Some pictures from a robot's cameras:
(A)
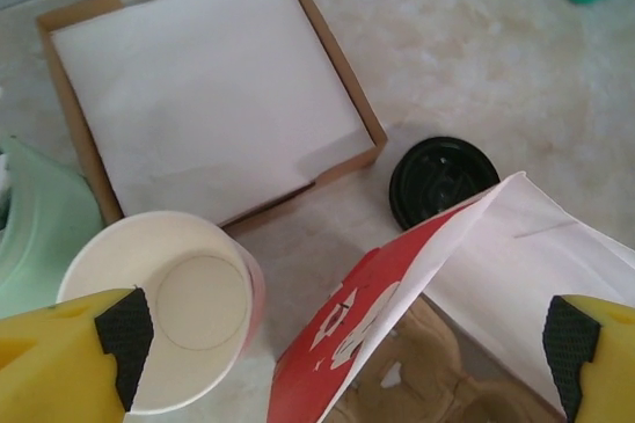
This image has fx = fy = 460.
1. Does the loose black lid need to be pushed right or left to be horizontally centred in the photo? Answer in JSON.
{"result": "left"}
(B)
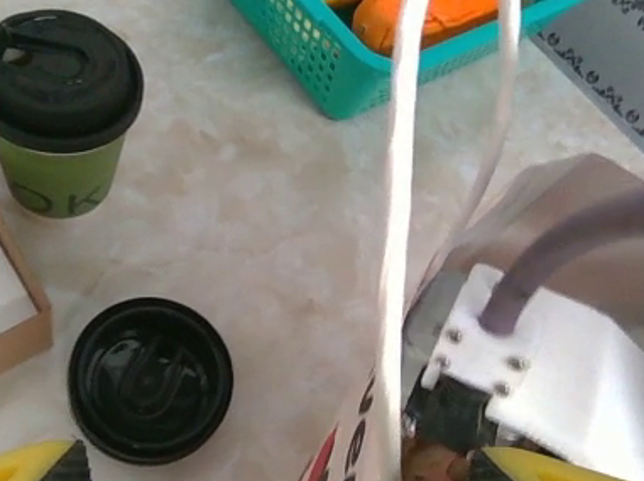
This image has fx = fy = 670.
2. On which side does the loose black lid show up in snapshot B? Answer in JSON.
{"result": "left"}
